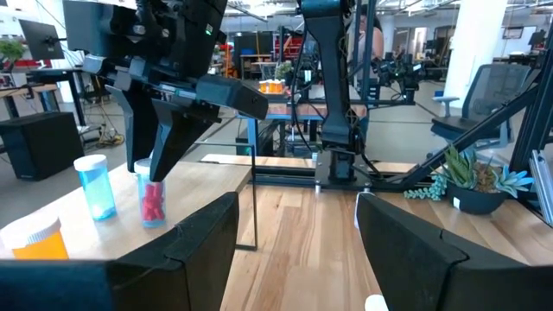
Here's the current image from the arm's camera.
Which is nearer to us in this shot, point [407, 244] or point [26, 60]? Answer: Point [407, 244].
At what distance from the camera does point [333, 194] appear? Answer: About 24.8 inches.
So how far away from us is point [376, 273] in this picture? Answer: About 3.6 inches.
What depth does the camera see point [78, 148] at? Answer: About 123.0 inches.
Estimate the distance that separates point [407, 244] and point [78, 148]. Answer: About 150.3 inches.
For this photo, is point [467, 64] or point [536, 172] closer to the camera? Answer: Point [536, 172].
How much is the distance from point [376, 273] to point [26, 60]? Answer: About 183.3 inches.
